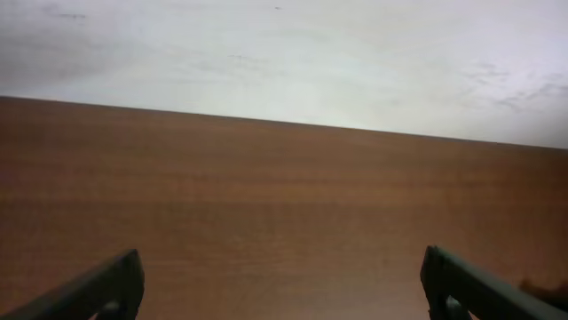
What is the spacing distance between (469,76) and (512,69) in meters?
0.059

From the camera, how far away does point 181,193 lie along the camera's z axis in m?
0.422

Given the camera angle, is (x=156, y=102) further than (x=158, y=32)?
Yes

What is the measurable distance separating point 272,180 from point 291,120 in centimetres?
12.0

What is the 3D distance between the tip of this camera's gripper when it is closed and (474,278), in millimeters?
54

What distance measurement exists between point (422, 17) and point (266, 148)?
286mm

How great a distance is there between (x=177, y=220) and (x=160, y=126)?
5.94 inches

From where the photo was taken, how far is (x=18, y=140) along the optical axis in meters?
0.389

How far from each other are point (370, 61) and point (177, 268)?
0.379 meters

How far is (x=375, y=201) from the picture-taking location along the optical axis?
19.97 inches

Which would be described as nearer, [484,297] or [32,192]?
[484,297]

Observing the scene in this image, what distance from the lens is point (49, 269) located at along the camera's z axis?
0.345 meters

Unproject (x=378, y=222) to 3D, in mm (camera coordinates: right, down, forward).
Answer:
(160, 106, 492)

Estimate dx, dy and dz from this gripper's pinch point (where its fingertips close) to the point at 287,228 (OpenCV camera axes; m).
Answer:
(0.004, 0.071, 0.350)

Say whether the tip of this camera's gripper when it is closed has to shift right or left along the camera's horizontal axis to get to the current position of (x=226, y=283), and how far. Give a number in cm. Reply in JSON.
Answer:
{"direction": "left", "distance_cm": 7.9}

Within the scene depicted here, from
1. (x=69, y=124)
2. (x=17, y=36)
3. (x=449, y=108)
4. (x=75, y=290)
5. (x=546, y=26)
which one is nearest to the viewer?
(x=75, y=290)

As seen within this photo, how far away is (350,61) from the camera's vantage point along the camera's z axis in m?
0.382

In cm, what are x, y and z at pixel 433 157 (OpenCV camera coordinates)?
(30.2, -0.6, 58.4)

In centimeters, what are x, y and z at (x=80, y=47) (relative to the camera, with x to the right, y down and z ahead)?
(-23.9, -13.2, 33.3)

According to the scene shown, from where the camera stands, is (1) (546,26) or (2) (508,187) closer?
(1) (546,26)

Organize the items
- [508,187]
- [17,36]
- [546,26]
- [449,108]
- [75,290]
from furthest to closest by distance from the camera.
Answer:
[508,187]
[449,108]
[546,26]
[17,36]
[75,290]

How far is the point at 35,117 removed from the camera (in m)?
0.406

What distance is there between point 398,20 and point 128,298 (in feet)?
1.171

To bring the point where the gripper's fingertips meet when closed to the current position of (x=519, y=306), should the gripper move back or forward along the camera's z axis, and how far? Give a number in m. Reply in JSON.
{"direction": "back", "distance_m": 0.037}

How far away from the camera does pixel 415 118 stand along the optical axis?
53.7 cm

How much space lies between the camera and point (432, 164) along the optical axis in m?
0.577

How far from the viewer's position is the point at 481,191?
58.5 centimetres
